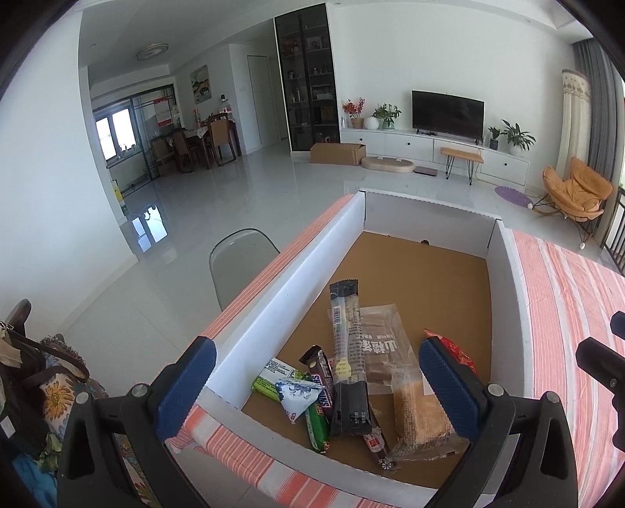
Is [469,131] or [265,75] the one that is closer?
[469,131]

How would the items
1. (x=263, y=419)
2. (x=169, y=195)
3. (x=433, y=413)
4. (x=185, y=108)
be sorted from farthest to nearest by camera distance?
(x=185, y=108) → (x=169, y=195) → (x=263, y=419) → (x=433, y=413)

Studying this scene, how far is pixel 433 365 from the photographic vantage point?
8.7 cm

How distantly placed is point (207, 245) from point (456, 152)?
8.484ft

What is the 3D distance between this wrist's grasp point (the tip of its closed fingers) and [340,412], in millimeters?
158

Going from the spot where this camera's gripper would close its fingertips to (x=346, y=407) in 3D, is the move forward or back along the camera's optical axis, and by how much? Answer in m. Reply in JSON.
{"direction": "forward", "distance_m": 0.098}

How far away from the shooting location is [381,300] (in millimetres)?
379

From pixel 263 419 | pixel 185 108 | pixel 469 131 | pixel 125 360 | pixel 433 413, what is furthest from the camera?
pixel 185 108

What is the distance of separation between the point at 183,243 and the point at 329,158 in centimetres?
193.9

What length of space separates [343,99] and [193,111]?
331.4 centimetres

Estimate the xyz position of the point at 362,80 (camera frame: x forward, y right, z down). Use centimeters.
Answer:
(227.5, 58.2, -232.7)

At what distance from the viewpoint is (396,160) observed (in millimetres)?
2518

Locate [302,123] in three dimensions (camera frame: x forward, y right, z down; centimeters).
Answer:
(292.7, -18.6, -201.9)

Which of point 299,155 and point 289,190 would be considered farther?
point 299,155

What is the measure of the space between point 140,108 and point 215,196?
3365 mm

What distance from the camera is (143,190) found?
3.432 m

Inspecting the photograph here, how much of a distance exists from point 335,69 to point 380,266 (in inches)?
118.99

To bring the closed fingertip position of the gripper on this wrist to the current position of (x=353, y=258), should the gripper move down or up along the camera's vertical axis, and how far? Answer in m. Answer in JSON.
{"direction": "up", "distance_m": 0.055}

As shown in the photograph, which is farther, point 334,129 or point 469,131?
point 334,129

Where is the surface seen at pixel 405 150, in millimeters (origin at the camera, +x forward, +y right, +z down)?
(2440, 1054, -1378)

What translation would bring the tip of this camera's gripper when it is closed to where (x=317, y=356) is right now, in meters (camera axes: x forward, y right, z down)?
(0.149, 0.003, 0.072)

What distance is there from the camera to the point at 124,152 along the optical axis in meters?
3.105

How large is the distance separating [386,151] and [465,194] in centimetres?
114.9

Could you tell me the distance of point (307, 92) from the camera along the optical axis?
2592 mm

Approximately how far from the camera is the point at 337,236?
16.42 inches

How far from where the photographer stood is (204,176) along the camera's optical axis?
324.1 cm

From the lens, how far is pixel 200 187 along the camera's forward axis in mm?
2808
